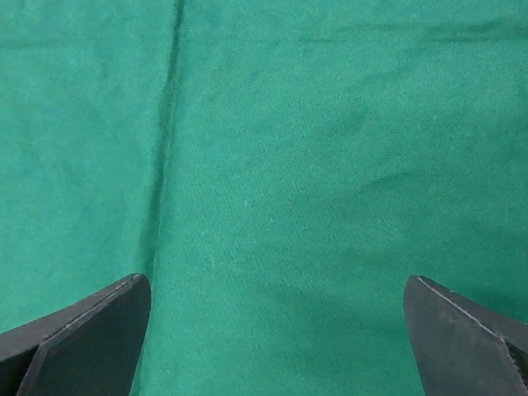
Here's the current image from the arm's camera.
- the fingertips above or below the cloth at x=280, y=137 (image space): below
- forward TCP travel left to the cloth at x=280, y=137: 10.0 cm
